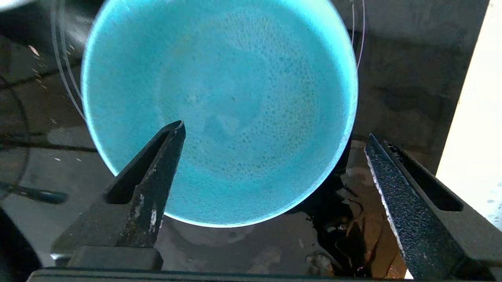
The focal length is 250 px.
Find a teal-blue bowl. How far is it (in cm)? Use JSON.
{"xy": [219, 105], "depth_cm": 15.0}
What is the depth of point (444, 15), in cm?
13.6
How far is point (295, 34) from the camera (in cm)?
13.2
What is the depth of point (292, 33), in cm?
13.3
